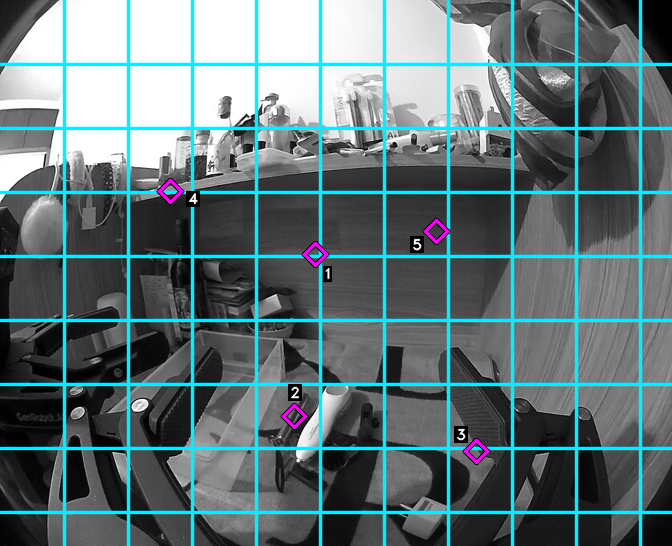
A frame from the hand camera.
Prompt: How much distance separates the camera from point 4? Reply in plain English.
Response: Depth: 0.388 metres.

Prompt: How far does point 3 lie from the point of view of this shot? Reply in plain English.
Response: Its depth is about 0.232 metres.

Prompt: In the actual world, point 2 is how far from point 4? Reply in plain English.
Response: I'd say 0.428 metres.

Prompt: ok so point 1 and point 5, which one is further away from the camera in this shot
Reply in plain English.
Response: Point 1 is further.

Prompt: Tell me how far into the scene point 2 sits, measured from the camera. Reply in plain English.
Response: 0.321 metres.

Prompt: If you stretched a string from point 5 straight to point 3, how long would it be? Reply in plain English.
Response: roughly 0.406 metres

